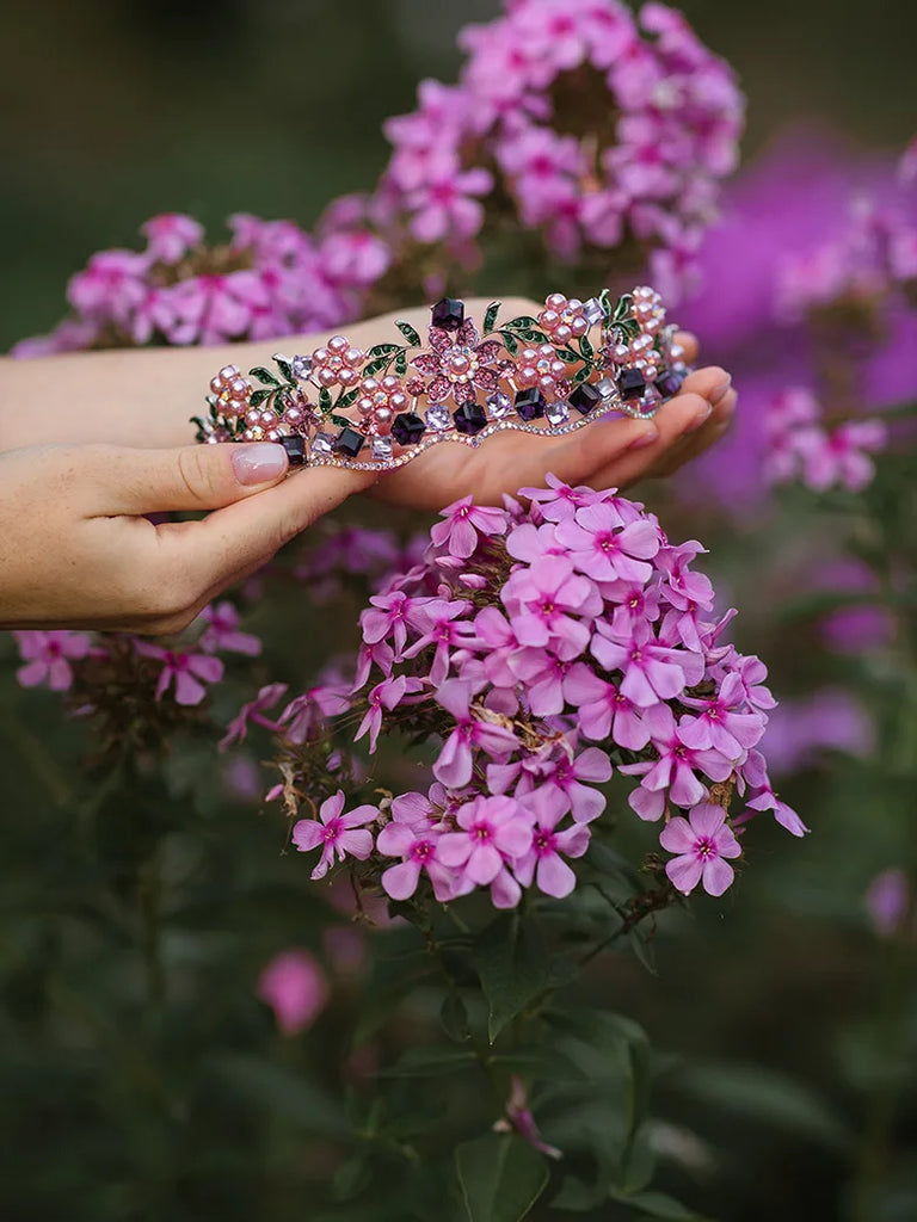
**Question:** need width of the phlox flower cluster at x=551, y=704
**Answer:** 12.8 cm

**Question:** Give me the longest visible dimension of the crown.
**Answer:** 14.7 cm

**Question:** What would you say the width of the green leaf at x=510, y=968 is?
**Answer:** 2.0 cm

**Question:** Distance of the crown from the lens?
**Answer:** 56.0 cm

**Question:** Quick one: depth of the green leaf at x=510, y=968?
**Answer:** 50.5 cm

